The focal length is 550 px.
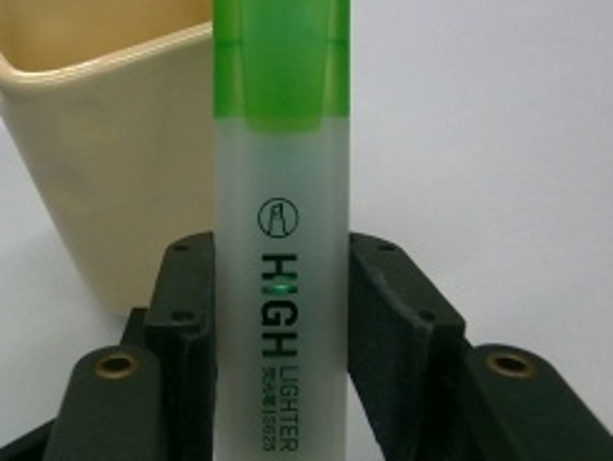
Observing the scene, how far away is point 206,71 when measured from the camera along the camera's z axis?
0.135 metres

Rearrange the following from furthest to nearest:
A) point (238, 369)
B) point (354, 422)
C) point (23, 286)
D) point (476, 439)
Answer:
point (23, 286) > point (354, 422) > point (238, 369) > point (476, 439)

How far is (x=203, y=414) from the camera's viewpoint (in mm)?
74

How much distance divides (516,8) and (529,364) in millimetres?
364

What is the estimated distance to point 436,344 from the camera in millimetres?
76

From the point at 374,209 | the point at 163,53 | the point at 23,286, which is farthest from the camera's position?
the point at 374,209

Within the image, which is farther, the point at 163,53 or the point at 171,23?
the point at 171,23

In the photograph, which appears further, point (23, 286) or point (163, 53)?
point (23, 286)

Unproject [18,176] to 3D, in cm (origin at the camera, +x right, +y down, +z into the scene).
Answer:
(-14.6, -2.7, 26.0)

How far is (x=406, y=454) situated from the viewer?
0.079 m

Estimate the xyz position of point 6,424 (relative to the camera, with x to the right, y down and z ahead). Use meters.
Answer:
(-0.106, 0.069, 0.178)

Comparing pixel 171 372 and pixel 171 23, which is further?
pixel 171 23

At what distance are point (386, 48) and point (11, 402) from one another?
28.6 centimetres

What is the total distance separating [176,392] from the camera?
0.072 meters

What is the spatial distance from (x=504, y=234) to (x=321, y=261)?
0.180 m

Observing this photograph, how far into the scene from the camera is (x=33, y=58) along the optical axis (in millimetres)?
183

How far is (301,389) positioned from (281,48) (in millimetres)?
55

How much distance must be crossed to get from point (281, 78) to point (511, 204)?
7.93 inches

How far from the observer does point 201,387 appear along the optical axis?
0.073m

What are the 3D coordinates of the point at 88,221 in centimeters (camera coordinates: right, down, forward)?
(-6.6, -0.3, 15.9)

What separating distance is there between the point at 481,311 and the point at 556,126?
0.428 feet

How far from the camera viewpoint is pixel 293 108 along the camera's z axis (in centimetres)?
8.7

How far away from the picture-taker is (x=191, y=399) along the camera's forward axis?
7.2 centimetres
